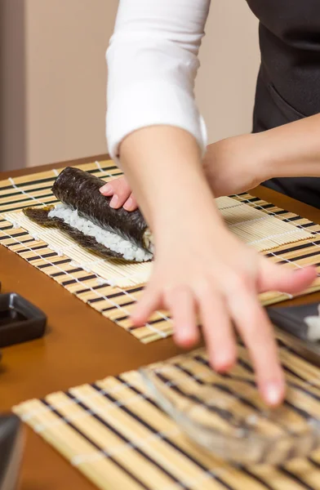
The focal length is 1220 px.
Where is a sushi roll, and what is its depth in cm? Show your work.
Pixel: (94, 219)
Edges: (53, 193), (151, 253)
Apparent span = √((151 − 53)² + (253 − 193)²) = 115 px
Physical span ≈ 16.3 cm
Depth = focal length × physical span / apparent span = 1220 × 16.3 / 115 = 172.9 cm
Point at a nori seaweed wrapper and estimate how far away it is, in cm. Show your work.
Pixel: (69, 231)
Edges: (25, 207), (127, 260)
Apparent span = √((127 − 25)² + (260 − 207)²) = 115 px
Physical span ≈ 16.2 cm
Depth = focal length × physical span / apparent span = 1220 × 16.2 / 115 = 171.9 cm
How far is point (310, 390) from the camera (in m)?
1.279
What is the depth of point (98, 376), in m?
1.338
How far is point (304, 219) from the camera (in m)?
1.801
